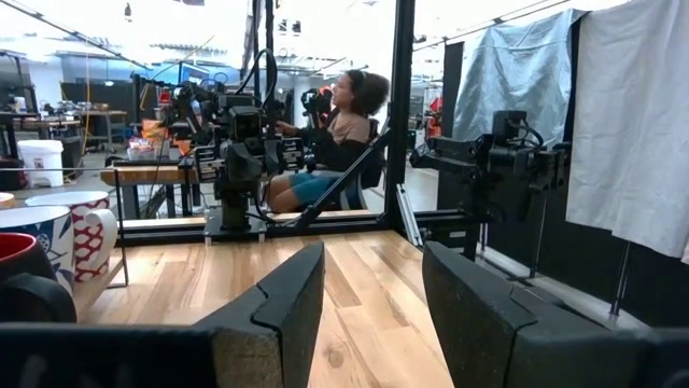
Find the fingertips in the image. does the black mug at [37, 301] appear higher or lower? Lower
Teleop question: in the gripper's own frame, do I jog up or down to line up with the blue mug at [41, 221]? Down
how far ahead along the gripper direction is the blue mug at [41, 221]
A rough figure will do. About 22 cm
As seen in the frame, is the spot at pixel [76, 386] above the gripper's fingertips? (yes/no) No
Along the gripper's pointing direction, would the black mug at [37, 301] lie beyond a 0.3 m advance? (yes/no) No
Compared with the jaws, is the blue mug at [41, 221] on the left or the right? Left
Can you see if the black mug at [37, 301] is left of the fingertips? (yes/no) Yes
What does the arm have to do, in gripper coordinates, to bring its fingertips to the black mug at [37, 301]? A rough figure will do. Left: 24 cm / down: 10 cm / forward: 12 cm
